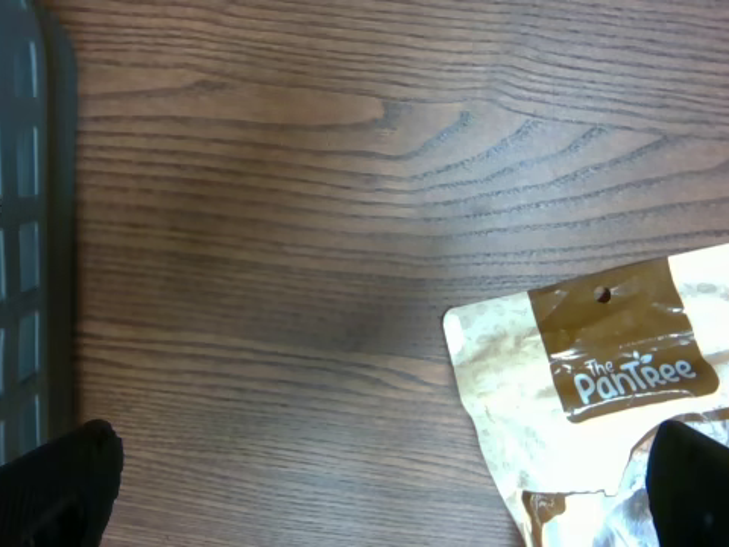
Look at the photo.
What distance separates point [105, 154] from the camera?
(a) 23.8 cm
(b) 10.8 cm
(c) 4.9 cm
a
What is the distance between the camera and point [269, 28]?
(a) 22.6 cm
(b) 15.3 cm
a
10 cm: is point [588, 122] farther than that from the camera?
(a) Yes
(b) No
a
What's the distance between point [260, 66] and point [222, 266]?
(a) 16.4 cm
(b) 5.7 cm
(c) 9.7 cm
c
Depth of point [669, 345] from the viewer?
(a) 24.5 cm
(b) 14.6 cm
a
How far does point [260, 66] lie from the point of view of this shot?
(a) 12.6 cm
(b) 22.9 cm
b
